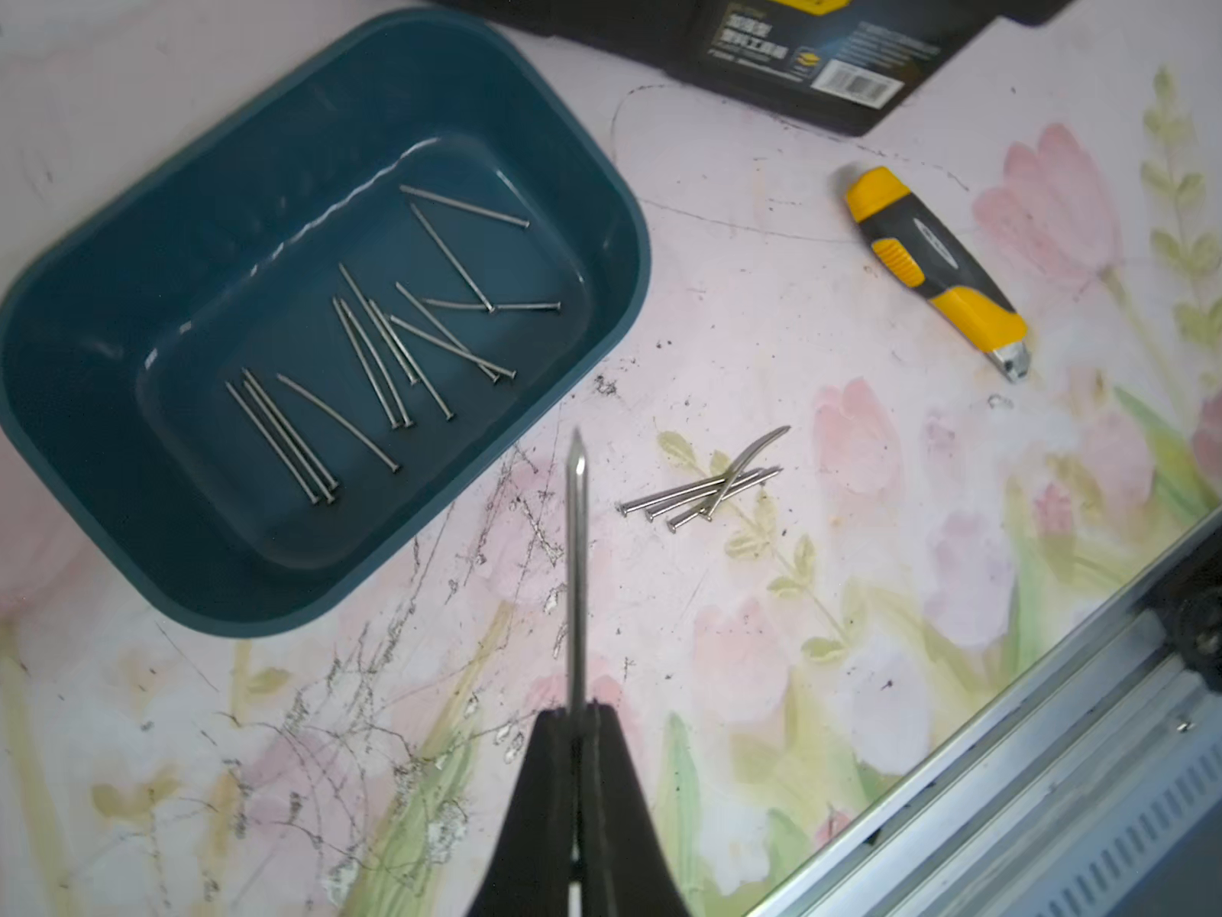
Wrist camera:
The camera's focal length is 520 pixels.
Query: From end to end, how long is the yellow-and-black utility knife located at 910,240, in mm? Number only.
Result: 155
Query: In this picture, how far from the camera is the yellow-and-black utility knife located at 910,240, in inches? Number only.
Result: 11.7
